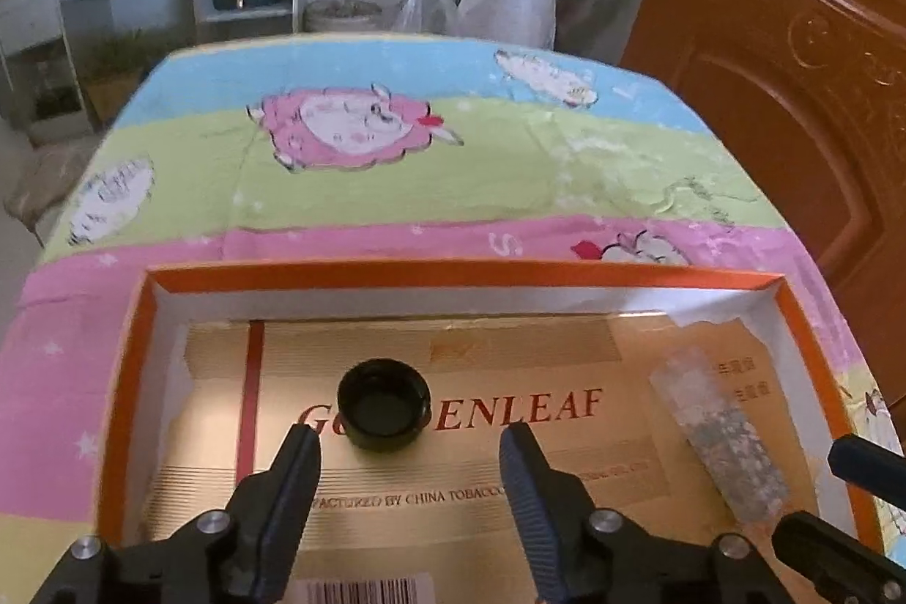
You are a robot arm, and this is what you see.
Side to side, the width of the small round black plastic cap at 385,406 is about 1.2 inches.
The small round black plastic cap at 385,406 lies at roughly 5.9 inches from the camera.
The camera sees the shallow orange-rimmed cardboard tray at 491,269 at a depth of 6.3 inches.
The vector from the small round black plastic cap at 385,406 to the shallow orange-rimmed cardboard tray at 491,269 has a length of 2.4 inches.
